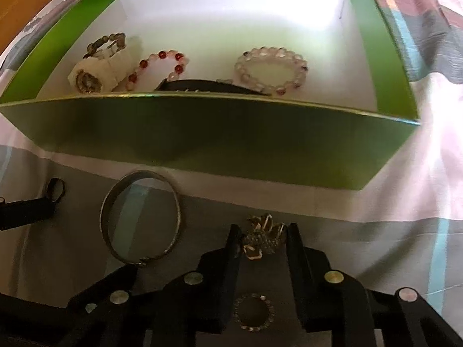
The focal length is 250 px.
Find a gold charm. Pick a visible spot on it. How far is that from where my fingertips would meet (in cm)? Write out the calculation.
Where the fingertips would meet: pixel (265, 237), depth: about 12.9 cm
Gold charm: pixel (263, 238), depth: about 12.7 cm
Forward = object depth - fingertip depth = 12.7 - 12.9 = -0.2 cm
Right of the fingertips: about -0.1 cm
Down from the fingertips: about 0.0 cm
Distance = sqrt(forward^2 + right^2 + down^2) = sqrt((-0.2)^2 + (-0.1)^2 + 0.0^2) = 0.2 cm
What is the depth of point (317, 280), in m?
0.08
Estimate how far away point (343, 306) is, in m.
0.06
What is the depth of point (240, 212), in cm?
14.0
